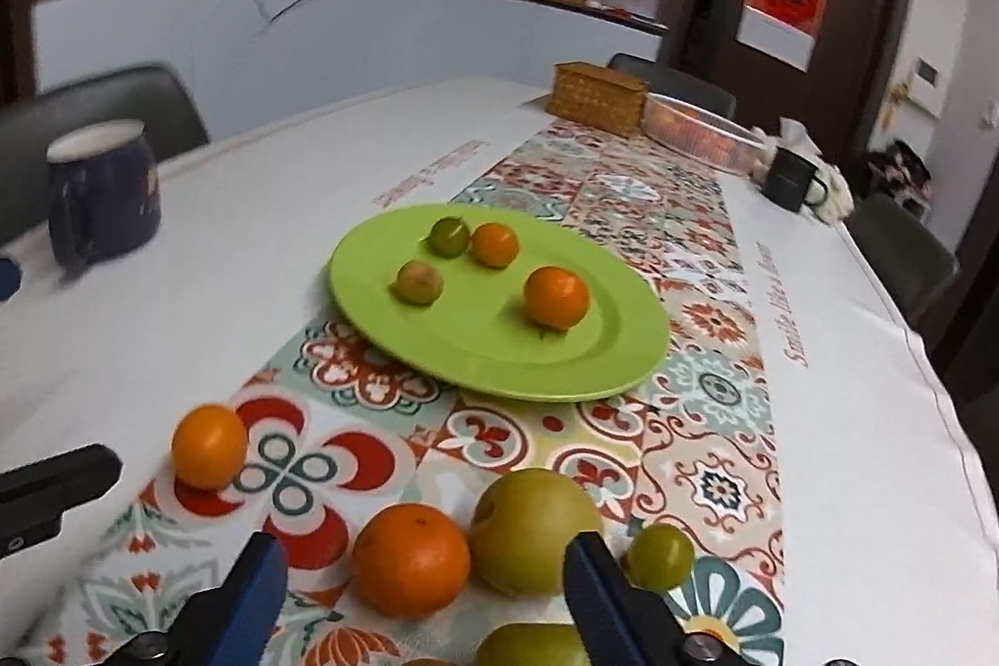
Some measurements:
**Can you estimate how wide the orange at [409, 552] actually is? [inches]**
approximately 1.5 inches

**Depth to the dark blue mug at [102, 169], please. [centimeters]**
approximately 28.8 centimeters

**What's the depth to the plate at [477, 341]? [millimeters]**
approximately 304 millimeters

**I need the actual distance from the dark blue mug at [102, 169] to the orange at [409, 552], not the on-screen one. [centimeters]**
approximately 31.7 centimeters

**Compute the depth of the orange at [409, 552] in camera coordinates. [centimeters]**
approximately 17.0 centimeters

